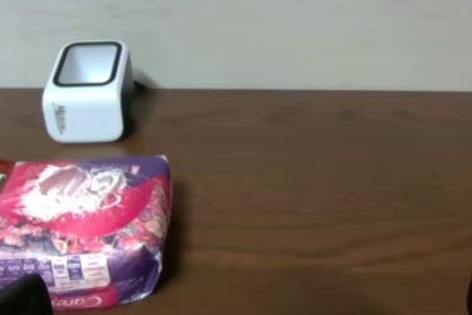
To shove the white barcode scanner toward the middle of the image, which side of it do you press on, left or right?
A: left
B: right
Answer: A: left
With the camera's rightward direction counted as positive, is the sideways correction the gripper needs to line up with the white barcode scanner negative or positive?
A: negative
B: positive
Answer: A: negative
